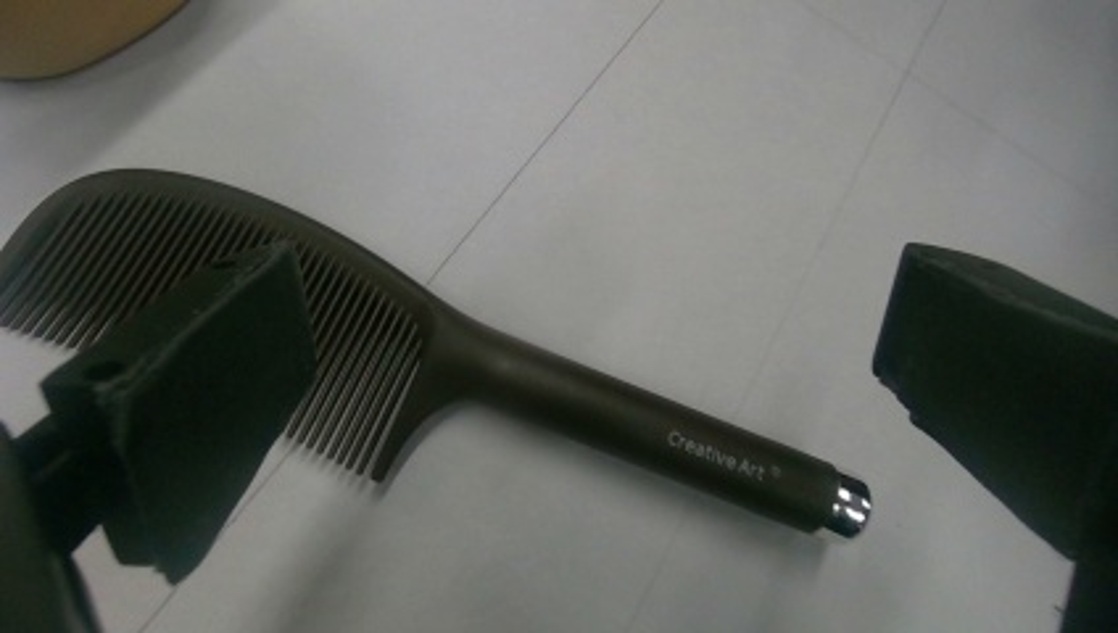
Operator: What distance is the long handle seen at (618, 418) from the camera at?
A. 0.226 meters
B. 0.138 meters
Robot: B
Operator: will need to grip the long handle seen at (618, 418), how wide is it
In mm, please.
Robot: 17 millimeters.
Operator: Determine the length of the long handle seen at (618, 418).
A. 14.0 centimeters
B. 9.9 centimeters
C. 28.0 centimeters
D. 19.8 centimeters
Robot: B
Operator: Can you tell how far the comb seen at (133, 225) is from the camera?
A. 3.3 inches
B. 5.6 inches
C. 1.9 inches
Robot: B
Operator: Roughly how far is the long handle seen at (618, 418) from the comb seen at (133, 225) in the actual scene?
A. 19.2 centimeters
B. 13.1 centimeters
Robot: B
